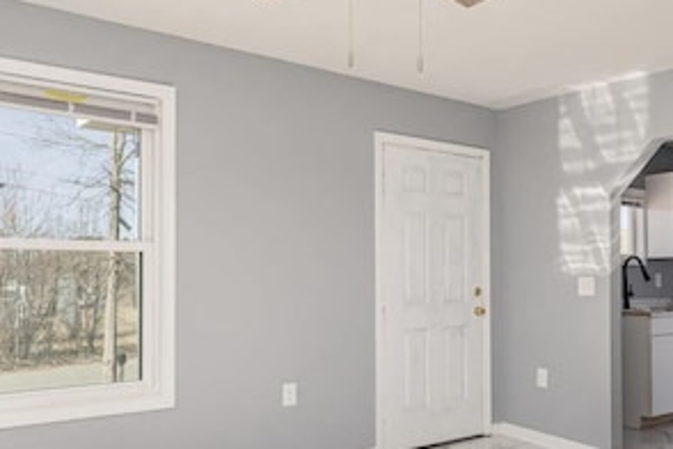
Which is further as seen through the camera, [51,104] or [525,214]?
[525,214]

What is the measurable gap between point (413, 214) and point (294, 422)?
5.18ft

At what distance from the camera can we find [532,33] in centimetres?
351

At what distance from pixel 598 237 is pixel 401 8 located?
6.64 feet

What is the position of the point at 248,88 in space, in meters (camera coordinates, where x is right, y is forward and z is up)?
(-0.48, 3.95, 0.75)

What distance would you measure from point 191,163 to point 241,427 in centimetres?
147

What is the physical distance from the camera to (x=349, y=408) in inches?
164

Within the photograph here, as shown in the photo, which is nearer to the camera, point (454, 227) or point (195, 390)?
point (195, 390)

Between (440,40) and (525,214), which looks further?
(525,214)

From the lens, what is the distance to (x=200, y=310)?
369cm

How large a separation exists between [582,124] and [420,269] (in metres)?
1.44

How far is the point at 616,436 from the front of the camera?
4.08 metres

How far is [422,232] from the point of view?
15.1ft

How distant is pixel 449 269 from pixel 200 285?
5.98ft

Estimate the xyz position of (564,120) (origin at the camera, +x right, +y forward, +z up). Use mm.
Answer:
(1553, 4531, 698)

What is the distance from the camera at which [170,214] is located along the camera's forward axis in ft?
11.9

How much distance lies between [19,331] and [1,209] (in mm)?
573

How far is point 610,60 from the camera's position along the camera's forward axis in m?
3.90

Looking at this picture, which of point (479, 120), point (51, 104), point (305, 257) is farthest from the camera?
point (479, 120)

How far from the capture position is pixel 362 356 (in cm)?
425

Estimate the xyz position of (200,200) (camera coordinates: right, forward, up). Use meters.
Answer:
(-0.71, 3.74, 0.12)

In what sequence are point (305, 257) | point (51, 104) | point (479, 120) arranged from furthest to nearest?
point (479, 120) → point (305, 257) → point (51, 104)

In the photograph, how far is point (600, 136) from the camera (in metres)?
4.29
